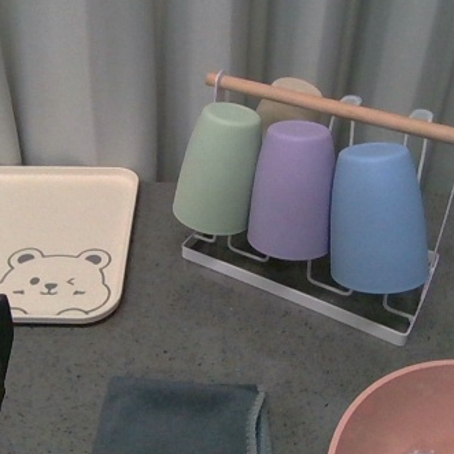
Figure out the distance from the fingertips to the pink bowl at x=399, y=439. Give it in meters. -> 0.283 meters
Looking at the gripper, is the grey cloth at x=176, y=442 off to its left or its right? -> left
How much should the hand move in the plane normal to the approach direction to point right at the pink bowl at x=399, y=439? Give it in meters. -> 0.122 meters to the right, then 0.221 meters down
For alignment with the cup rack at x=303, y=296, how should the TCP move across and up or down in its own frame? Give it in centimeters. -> 10.4 centimeters to the right, then 26.9 centimeters down
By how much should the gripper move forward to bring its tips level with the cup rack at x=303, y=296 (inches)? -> 12.1 inches
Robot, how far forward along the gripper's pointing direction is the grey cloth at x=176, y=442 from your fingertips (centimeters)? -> 16.1 centimeters
